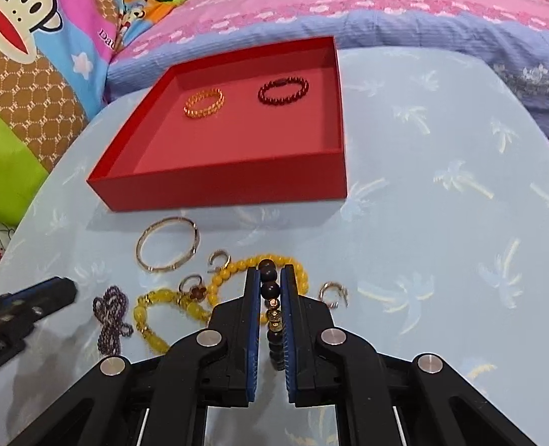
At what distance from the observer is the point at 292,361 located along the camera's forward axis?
0.231 ft

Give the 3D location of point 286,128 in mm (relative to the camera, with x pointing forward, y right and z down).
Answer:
(316, 12, -98)

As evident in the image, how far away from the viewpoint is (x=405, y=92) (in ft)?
1.02

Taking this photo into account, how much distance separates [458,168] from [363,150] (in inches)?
3.51

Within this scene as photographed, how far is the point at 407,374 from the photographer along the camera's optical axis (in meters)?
0.07

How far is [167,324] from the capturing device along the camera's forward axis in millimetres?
213

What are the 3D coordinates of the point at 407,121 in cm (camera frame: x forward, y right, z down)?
(28.1, 13.4, -10.0)

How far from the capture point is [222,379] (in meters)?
0.07

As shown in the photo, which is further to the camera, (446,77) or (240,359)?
(446,77)

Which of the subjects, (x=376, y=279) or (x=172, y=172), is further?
(x=172, y=172)

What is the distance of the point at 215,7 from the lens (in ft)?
2.06

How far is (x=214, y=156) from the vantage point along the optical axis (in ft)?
1.03

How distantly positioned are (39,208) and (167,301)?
0.29m

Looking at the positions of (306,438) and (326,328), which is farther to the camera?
(306,438)

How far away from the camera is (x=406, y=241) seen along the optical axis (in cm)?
20.9

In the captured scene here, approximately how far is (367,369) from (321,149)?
0.798 feet

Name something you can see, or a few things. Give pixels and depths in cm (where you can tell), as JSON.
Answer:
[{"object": "pale blue palm-print cloth", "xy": [446, 215], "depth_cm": 21.1}, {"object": "black bead bracelet", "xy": [267, 291]}]

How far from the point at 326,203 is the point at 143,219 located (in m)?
0.17
